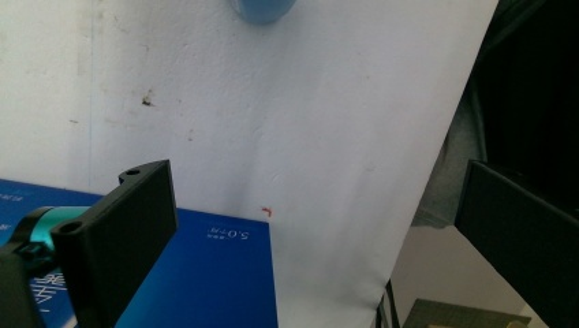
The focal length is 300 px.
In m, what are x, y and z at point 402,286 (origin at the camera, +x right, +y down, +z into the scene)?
(0.473, 0.514, 1.242)

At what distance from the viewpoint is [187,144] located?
0.808ft

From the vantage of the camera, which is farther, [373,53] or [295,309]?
[295,309]

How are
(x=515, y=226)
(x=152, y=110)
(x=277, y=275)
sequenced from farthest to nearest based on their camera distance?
(x=277, y=275) → (x=152, y=110) → (x=515, y=226)

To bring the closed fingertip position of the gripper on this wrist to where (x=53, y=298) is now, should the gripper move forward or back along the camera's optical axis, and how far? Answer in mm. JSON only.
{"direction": "forward", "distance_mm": 31}

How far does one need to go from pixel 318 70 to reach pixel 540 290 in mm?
204

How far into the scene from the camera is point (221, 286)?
0.188 meters

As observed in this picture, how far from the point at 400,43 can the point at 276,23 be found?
0.103 meters

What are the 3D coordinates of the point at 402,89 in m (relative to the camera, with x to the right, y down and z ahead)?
(0.097, -0.064, 0.254)

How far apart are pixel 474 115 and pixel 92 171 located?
1.423 ft

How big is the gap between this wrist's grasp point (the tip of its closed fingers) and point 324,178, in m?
0.160

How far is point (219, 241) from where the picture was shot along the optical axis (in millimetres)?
232

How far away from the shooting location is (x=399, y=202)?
0.290m

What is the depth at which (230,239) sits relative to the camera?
238mm

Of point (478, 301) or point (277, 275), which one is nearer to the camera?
point (277, 275)

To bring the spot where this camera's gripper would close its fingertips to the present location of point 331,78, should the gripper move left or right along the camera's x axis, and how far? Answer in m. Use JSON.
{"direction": "right", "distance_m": 0.024}

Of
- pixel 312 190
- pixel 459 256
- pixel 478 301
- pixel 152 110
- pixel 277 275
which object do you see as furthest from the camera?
pixel 478 301

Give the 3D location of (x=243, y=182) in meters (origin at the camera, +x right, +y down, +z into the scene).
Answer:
(-0.041, 0.016, 0.263)

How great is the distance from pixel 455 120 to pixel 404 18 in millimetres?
198

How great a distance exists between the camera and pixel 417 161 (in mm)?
278

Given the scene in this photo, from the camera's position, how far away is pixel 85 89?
0.732 feet

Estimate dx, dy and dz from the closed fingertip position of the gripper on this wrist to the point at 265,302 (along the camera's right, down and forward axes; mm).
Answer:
(-25, 79, 71)

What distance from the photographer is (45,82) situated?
0.716ft

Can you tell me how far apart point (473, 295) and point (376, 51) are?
147.1 centimetres

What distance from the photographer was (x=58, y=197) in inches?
9.15

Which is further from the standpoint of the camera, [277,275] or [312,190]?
[277,275]

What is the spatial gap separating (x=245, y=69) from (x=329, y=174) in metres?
0.117
